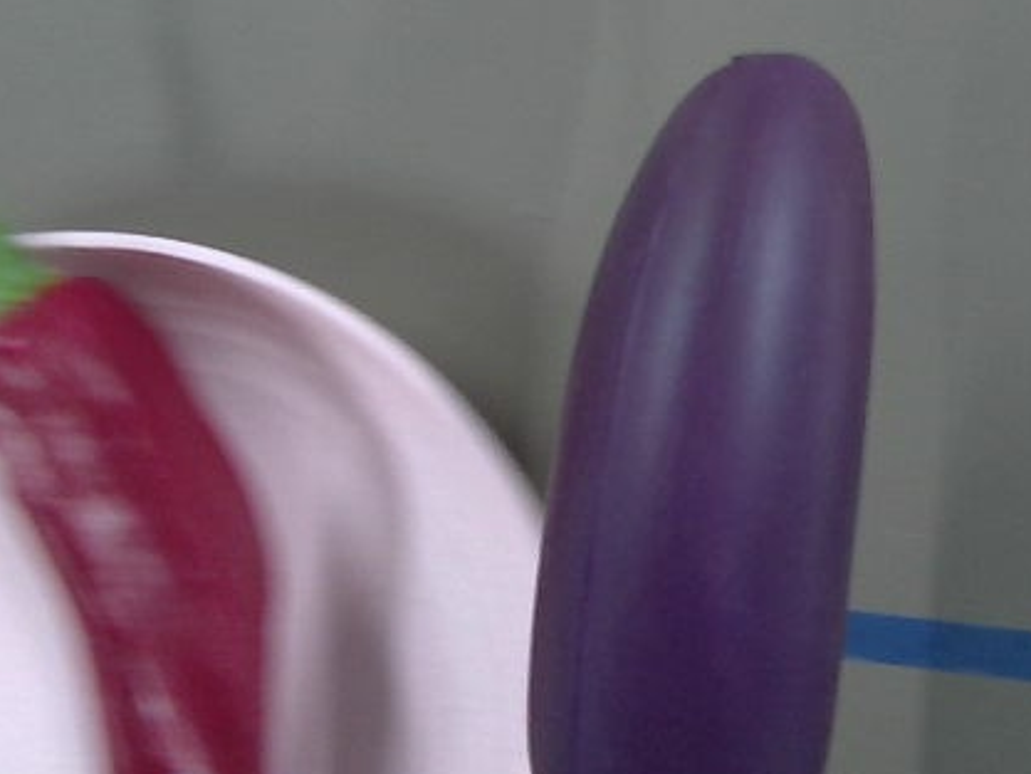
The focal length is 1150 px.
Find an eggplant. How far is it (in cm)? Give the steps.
Location: (700, 515)
Opposite edges: (563, 431), (858, 461)
Apparent size = sqrt((858 - 563)**2 + (461 - 431)**2) = 297 px
Real size ~ 3.6 cm
Depth = focal length * real size / apparent size = 1150 * 3.6 / 297 = 13.9 cm
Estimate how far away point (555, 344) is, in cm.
24.7
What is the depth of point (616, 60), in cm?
24.9
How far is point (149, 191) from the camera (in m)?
0.259
